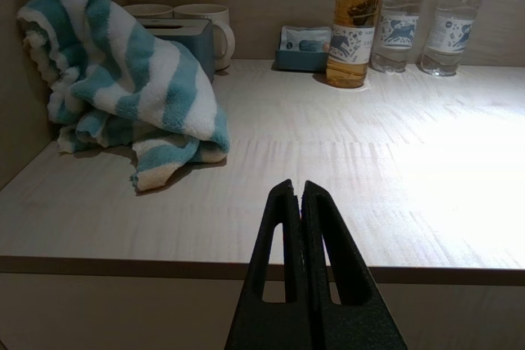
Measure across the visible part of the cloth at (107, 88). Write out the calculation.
Real size ≈ 18.1 cm
Opposite edges: (47, 110), (195, 57)
Size in the image = sqrt((195 - 47)^2 + (110 - 57)^2) = 157 px
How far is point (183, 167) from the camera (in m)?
0.391
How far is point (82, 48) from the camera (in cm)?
41.9
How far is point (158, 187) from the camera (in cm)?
36.3
